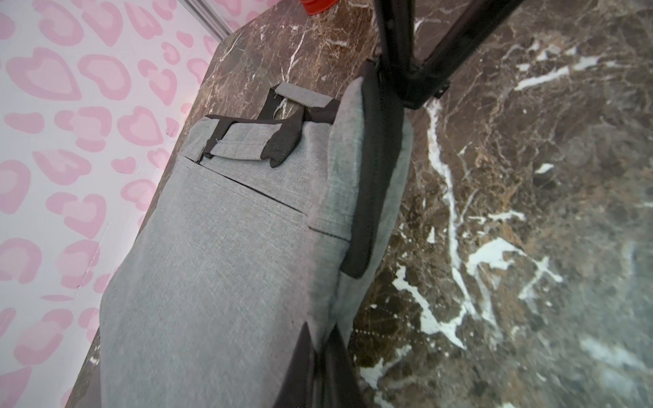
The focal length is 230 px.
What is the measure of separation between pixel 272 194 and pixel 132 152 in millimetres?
431

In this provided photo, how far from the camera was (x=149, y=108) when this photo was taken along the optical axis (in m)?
0.466

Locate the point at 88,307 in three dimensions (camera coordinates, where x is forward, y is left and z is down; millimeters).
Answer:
(397, 401, 170)

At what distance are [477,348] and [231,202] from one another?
7.83 inches

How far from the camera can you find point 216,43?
0.580 meters

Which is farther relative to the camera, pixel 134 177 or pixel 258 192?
pixel 134 177

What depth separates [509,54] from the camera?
16.7cm

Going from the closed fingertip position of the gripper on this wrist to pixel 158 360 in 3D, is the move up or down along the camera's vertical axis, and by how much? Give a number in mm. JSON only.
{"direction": "down", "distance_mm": 60}

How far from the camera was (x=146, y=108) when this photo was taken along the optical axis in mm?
462

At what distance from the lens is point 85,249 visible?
0.394 metres

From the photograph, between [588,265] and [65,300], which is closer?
[588,265]

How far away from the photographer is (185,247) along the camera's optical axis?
0.222 m

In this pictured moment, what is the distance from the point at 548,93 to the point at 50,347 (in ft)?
2.215

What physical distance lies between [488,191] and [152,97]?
58.9cm

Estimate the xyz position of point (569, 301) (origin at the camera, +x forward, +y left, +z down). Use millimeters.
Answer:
(111, -122, 45)

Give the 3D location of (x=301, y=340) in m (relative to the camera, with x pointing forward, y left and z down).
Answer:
(0.080, 0.006, 0.045)

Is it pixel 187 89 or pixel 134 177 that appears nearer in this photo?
pixel 134 177

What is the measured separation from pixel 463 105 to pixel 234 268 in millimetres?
205

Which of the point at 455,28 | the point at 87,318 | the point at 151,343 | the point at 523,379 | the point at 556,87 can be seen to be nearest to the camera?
the point at 455,28

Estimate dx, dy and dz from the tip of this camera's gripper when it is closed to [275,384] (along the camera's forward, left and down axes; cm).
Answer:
(2.0, 2.2, 3.5)

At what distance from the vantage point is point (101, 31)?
406mm

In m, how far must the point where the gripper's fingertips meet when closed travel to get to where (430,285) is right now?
0.086

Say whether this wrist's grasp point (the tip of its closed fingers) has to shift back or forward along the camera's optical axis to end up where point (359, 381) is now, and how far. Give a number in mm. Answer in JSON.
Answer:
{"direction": "back", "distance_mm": 31}

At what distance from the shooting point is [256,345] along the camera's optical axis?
131 mm

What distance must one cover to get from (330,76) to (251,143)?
0.121 m

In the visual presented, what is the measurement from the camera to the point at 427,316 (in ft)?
0.459

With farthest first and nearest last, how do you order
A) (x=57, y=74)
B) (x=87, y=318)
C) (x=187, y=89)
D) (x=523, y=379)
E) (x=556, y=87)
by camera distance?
1. (x=187, y=89)
2. (x=87, y=318)
3. (x=57, y=74)
4. (x=556, y=87)
5. (x=523, y=379)
